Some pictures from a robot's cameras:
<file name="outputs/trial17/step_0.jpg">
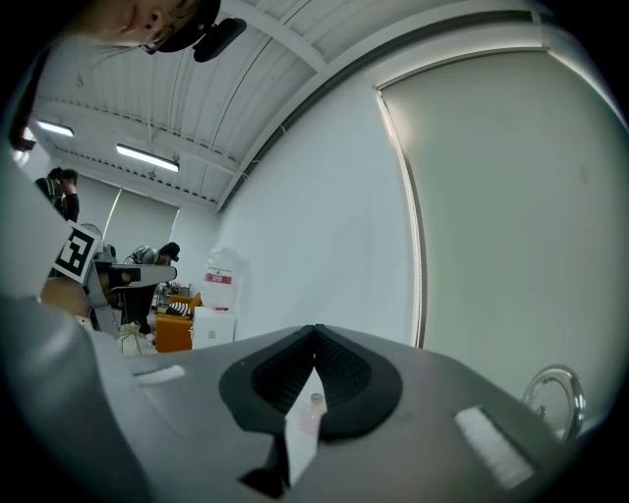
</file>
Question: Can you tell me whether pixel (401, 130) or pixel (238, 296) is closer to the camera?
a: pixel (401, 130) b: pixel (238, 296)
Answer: a

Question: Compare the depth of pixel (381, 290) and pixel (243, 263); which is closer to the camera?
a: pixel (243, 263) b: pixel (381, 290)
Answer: b

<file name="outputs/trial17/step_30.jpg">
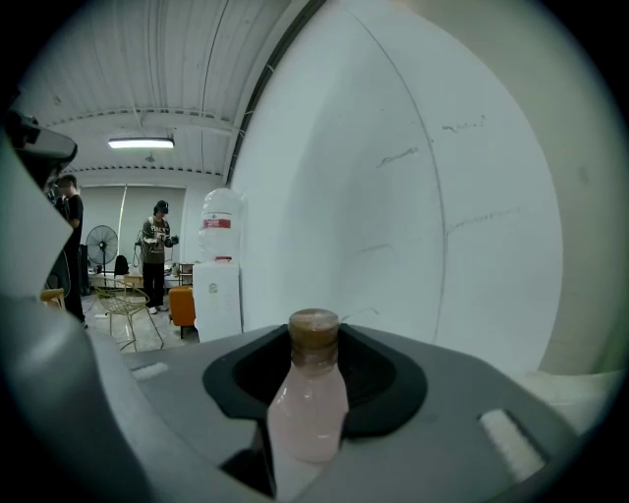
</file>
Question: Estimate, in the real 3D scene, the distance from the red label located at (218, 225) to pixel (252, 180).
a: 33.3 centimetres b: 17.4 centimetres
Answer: a

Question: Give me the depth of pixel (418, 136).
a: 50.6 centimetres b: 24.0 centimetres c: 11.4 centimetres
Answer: c

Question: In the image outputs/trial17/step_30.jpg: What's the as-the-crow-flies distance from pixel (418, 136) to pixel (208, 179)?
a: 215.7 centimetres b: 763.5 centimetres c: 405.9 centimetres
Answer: c

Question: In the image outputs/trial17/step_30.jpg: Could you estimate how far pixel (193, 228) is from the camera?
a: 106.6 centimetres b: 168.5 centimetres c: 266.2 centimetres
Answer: c

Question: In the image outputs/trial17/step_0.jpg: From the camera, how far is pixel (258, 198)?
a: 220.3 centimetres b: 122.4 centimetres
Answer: b

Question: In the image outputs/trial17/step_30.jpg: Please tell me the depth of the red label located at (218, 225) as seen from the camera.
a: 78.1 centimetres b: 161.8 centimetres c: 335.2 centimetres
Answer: a

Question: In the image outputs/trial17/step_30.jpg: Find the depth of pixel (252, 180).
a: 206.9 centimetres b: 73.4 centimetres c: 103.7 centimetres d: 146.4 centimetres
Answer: b

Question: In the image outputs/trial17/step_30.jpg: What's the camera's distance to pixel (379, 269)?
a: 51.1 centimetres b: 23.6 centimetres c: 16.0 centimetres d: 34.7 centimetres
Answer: c

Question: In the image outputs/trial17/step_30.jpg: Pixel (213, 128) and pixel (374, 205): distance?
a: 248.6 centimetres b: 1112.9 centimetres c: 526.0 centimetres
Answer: a

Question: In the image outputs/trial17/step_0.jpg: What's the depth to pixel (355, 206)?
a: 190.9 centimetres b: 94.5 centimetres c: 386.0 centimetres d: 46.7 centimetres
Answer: d

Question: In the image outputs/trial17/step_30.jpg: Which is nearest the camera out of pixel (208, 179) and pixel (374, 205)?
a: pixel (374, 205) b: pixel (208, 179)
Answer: a

